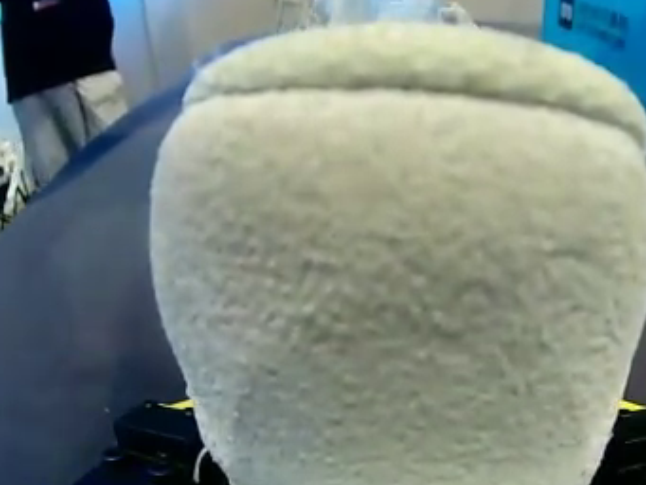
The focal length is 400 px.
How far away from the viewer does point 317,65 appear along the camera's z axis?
0.140 feet

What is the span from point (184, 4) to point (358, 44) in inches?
83.73

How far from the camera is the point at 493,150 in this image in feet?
0.125

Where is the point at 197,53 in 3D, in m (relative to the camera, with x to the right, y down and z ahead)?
(-0.694, -0.958, 1.853)

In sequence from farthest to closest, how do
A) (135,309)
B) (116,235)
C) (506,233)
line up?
1. (116,235)
2. (135,309)
3. (506,233)

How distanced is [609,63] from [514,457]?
0.496m

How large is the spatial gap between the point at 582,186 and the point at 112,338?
0.201m

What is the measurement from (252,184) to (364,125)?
1.4cm

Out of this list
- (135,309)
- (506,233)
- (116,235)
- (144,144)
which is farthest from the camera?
(144,144)

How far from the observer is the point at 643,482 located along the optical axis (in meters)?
0.045

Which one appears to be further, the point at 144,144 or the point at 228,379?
the point at 144,144

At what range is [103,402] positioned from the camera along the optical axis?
0.148m

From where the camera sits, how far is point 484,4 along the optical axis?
1.345 meters

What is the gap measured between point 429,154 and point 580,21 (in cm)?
56.4

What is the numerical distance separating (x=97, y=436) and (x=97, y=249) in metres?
0.141

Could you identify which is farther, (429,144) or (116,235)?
(116,235)

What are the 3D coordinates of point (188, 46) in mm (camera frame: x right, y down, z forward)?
(-741, -987, 1812)

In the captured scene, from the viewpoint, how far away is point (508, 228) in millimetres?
39

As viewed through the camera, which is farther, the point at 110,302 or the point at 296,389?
the point at 110,302

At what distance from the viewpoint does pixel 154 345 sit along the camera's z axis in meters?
0.169

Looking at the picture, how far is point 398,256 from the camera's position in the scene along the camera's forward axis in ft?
0.136

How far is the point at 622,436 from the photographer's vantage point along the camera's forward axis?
0.053m

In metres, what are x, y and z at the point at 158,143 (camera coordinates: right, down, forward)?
(-0.169, -0.097, 0.370)
